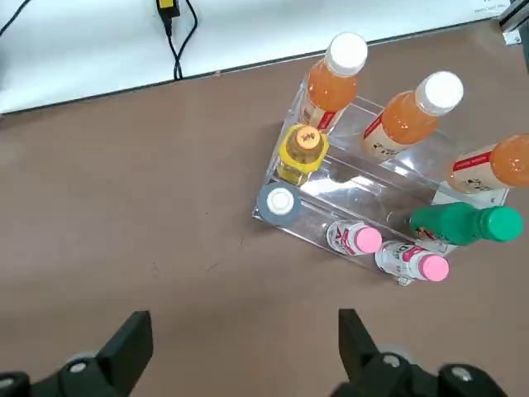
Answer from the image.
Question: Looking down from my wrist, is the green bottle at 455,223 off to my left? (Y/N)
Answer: N

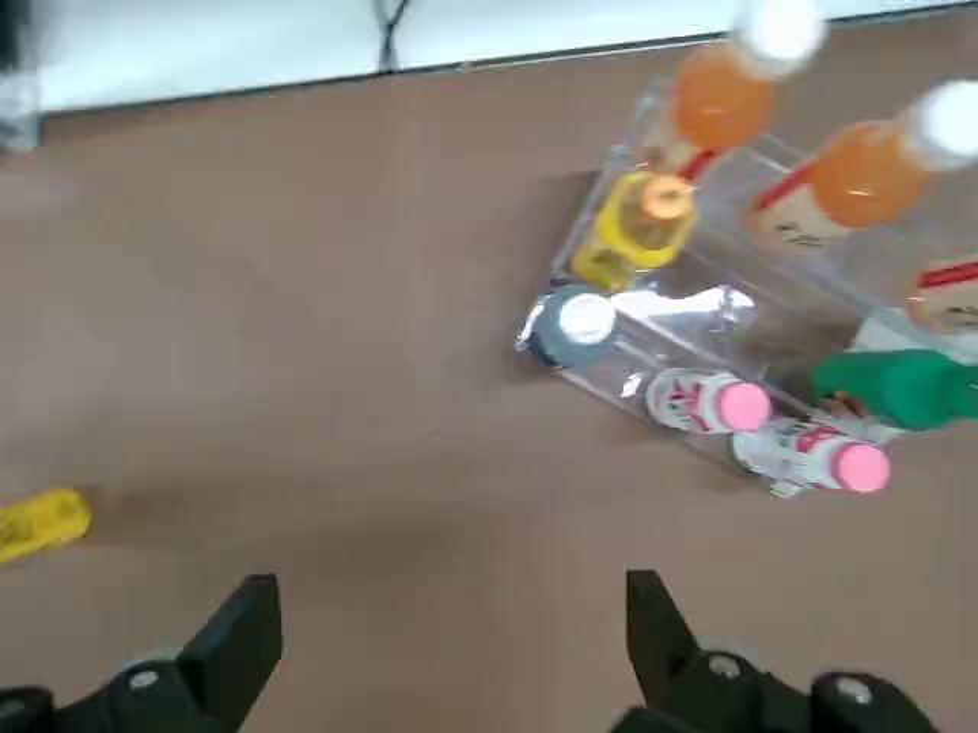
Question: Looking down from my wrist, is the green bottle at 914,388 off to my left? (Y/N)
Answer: N

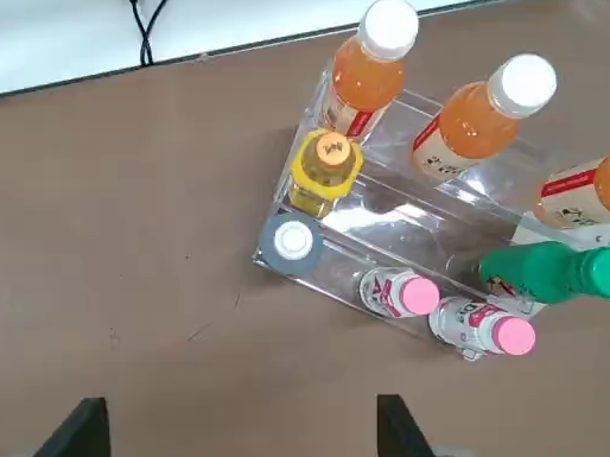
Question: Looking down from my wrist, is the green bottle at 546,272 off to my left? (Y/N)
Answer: N

